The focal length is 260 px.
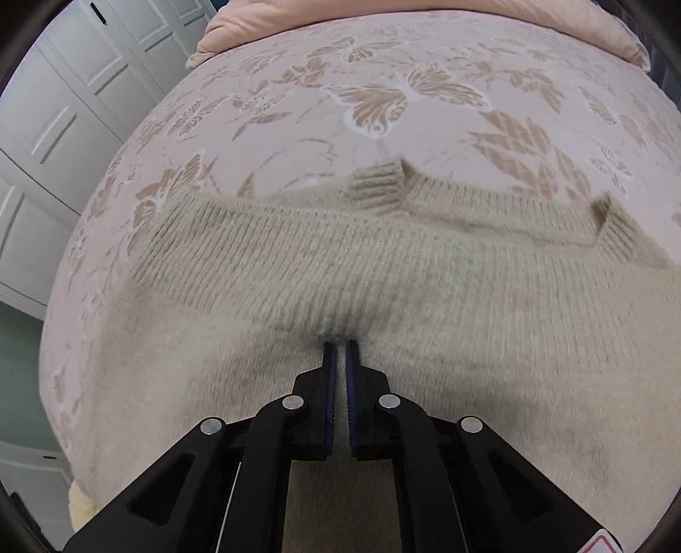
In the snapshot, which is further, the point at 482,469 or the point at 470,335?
the point at 470,335

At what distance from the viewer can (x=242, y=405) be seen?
9.7cm

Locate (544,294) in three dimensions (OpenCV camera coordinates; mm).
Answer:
(91, 4, 93)

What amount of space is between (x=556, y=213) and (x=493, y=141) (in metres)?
0.075

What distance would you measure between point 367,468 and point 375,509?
0.76 inches

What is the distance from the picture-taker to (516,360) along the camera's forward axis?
8.5 centimetres

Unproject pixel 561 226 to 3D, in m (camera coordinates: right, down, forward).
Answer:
(0.122, -0.033, 0.106)

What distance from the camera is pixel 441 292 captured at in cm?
10.3

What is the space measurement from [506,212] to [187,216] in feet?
0.600

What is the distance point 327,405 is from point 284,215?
9.6cm

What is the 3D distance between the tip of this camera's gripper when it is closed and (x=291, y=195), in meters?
0.092

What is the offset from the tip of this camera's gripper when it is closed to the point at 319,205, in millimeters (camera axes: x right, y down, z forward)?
(-13, -78, 1)

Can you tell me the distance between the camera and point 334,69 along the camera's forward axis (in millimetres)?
244

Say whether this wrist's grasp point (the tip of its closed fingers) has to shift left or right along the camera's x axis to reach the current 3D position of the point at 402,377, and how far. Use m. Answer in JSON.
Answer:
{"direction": "right", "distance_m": 0.022}

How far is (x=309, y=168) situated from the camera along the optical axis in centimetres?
17.5

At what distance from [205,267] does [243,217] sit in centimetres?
3.4

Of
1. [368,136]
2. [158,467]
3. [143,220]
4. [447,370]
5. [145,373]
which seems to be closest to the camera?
[158,467]

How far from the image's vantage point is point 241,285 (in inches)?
4.70

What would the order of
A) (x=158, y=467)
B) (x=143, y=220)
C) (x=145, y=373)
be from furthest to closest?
(x=143, y=220) → (x=145, y=373) → (x=158, y=467)

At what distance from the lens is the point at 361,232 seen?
0.391 ft

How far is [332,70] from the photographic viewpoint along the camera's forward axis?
0.798 ft

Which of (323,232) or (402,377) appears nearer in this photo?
(402,377)

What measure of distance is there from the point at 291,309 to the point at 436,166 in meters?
0.126

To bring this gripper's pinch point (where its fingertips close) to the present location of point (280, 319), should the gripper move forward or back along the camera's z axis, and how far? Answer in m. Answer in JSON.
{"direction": "back", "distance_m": 0.021}

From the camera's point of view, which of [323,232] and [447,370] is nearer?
[447,370]

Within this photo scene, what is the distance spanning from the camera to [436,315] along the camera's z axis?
10.0cm

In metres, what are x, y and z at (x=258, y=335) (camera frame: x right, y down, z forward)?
(-0.036, 0.021, 0.107)
